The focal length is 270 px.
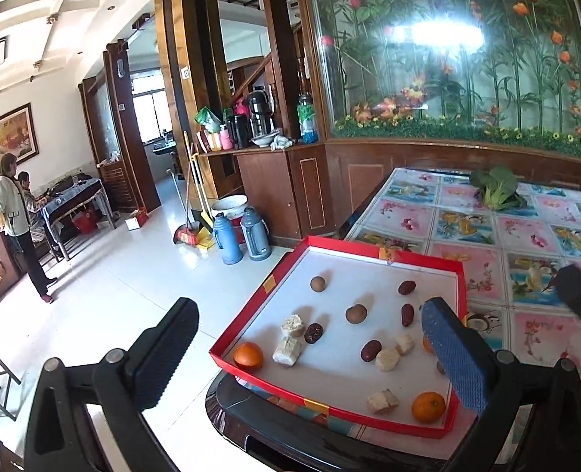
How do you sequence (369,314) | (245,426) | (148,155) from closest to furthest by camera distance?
(245,426) → (369,314) → (148,155)

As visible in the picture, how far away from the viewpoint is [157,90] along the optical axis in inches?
165.46

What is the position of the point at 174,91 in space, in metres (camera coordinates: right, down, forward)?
(-0.986, -1.174, 1.802)

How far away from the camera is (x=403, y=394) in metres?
0.209

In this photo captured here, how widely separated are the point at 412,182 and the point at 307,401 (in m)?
0.645

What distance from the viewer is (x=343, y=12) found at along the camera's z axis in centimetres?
109.3

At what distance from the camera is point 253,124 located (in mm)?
1725

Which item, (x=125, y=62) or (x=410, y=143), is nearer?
(x=410, y=143)

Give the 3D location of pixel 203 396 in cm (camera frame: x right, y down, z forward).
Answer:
(-39.5, 71.0, 97.6)

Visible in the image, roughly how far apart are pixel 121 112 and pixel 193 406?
10.852ft

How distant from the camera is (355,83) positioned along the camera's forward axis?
1307 mm

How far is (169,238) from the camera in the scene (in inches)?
93.31

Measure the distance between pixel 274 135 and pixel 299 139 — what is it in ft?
0.528

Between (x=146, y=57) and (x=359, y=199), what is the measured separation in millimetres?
4902

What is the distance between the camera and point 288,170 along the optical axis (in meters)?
1.549

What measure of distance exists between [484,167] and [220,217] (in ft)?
5.326

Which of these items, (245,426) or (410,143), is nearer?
(245,426)

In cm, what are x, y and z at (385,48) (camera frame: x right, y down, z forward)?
(50.1, -102.0, 111.0)

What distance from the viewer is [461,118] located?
110.8 centimetres

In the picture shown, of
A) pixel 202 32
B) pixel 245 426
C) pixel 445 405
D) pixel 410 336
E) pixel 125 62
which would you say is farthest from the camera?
pixel 125 62

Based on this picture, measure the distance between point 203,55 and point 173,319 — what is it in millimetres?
2261

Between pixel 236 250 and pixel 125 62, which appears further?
pixel 125 62

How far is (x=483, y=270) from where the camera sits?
0.335 metres
